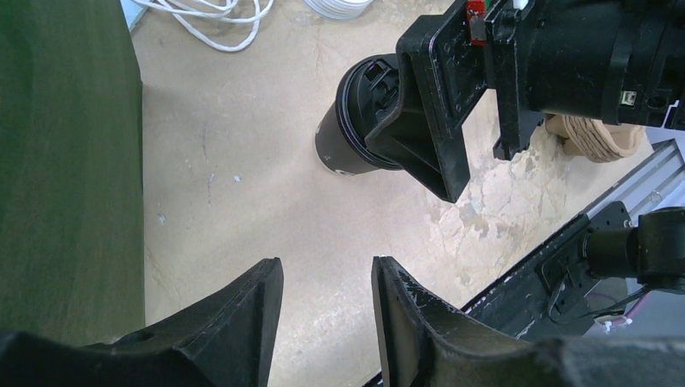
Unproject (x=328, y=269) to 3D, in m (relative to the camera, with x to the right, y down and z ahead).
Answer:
(-0.014, 0.074, 0.359)

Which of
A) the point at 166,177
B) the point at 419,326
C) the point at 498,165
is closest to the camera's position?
the point at 419,326

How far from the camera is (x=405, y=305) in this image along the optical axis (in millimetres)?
92

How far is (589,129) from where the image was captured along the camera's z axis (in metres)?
0.453

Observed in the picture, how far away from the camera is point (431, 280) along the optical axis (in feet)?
1.316

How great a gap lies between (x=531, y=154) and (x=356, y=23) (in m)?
0.282

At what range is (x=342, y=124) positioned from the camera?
271 millimetres

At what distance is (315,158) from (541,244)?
320mm

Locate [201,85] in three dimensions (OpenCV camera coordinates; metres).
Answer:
(-0.128, -0.098, 0.339)

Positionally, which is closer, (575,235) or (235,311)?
(235,311)

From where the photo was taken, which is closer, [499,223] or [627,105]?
[627,105]

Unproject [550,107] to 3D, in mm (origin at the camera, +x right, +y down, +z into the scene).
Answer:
(100, -41, 176)

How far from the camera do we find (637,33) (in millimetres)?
141

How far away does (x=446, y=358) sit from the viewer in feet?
0.173

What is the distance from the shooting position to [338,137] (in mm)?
289

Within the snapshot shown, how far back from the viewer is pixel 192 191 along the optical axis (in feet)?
1.060

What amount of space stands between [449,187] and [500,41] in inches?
3.09

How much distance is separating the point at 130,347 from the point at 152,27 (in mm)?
347

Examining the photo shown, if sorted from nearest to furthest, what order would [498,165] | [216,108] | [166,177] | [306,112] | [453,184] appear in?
[453,184]
[166,177]
[216,108]
[306,112]
[498,165]

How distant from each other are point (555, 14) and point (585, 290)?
437 mm

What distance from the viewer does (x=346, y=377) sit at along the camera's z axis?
349 millimetres

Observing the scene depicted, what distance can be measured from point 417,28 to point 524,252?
39.3cm

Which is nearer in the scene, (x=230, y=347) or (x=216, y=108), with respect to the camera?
(x=230, y=347)
